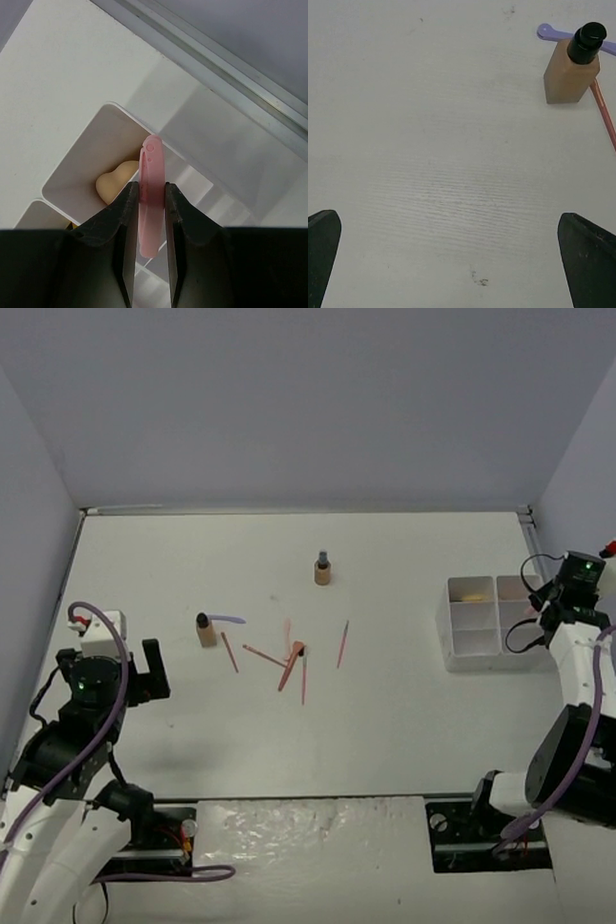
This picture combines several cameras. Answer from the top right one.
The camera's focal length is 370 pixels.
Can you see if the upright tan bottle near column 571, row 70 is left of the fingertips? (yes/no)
no
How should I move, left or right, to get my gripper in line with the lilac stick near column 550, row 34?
right
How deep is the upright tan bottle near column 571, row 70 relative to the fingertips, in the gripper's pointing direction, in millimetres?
approx. 175 mm
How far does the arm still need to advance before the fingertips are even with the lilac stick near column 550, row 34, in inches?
approx. 10.6 in
